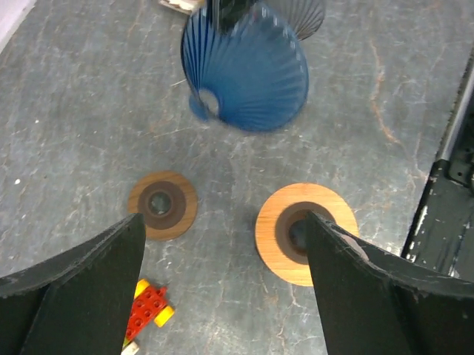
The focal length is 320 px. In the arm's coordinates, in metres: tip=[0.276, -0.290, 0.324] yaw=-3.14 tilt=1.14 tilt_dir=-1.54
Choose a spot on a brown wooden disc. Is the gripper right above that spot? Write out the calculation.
Brown wooden disc: at (162, 197)
Going straight down, the gripper lands at: (236, 247)
Gap right in the picture ≈ -0.106 m
Gap up in the picture ≈ 0.069 m
Picture right, in the arm's axes = (cos(yaw), sin(yaw)) = (cos(-3.14), sin(-3.14)) = (-1.000, -0.002)
Picture up, in the arm's axes = (-sin(yaw), cos(yaw)) = (0.002, -1.000)
Move = gap right × picture right + gap up × picture up = -0.106 × (-1.000, -0.002) + 0.069 × (0.002, -1.000) = (0.106, -0.069) m
New position = tip + move = (0.276, -0.290) + (0.106, -0.069) = (0.382, -0.359) m
Distance to move = √(0.106² + (-0.069)²) = 0.126 m
Lined up (within 0.02 m)? 0.126 ≥ 0.02, so no
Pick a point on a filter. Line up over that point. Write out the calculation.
Filter: at (244, 66)
Going straight down, the gripper lands at: (236, 247)
Gap right in the picture ≈ 0.012 m
Gap up in the picture ≈ 0.118 m
Picture right, in the arm's axes = (cos(yaw), sin(yaw)) = (cos(-3.14), sin(-3.14)) = (-1.000, -0.002)
Picture up, in the arm's axes = (-sin(yaw), cos(yaw)) = (0.002, -1.000)
Move = gap right × picture right + gap up × picture up = 0.012 × (-1.000, -0.002) + 0.118 × (0.002, -1.000) = (-0.012, -0.118) m
New position = tip + move = (0.276, -0.290) + (-0.012, -0.118) = (0.264, -0.408) m
Distance to move = √((-0.012)² + (-0.118)²) = 0.119 m
Lined up to begin with (within 0.02 m)? 0.119 ≥ 0.02, so no
